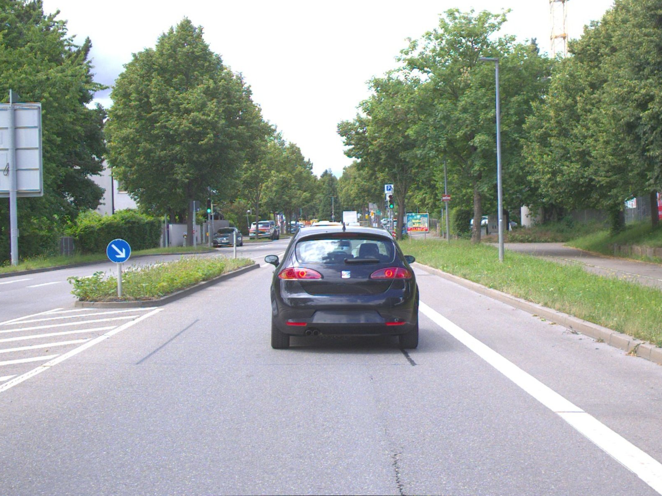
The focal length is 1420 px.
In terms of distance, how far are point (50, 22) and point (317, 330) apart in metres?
55.8

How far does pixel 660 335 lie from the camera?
15954 mm

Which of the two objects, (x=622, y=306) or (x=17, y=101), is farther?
(x=17, y=101)

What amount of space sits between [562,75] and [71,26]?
22129mm

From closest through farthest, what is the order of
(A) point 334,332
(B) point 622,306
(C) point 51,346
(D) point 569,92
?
(A) point 334,332 < (C) point 51,346 < (B) point 622,306 < (D) point 569,92

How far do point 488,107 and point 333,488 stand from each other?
5504 cm

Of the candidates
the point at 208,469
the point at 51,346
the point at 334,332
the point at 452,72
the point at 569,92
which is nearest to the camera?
the point at 208,469

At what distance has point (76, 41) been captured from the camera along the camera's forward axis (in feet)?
207

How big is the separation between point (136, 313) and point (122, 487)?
586 inches

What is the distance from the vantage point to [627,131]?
49.9 metres

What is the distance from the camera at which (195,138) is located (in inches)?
3042

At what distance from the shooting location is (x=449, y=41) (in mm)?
65441

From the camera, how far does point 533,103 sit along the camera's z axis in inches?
2526

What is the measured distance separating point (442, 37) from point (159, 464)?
193 feet

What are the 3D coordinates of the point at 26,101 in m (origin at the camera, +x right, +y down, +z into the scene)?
(-11.54, -5.50, 53.68)

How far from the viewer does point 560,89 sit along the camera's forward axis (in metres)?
65.2

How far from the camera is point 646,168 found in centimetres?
4957

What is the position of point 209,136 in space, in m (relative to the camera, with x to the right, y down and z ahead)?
(-6.68, -6.06, 77.64)

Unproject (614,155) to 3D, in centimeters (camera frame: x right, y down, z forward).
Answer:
(1024, -333, 5117)

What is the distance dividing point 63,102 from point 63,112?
84cm

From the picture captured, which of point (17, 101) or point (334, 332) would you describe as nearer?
point (334, 332)

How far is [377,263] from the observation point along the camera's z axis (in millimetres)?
15768
